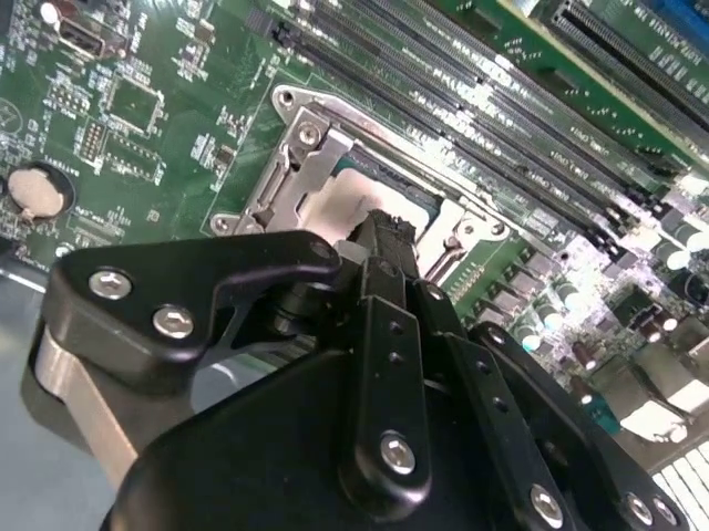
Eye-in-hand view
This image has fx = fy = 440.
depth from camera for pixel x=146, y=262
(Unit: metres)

0.078 m

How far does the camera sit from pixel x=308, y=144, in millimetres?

152 mm

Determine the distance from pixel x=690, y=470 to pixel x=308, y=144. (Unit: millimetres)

202 mm

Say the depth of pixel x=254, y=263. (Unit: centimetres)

9.3 cm

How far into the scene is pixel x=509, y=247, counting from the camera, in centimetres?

17.8 cm

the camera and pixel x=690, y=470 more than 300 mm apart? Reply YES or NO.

NO

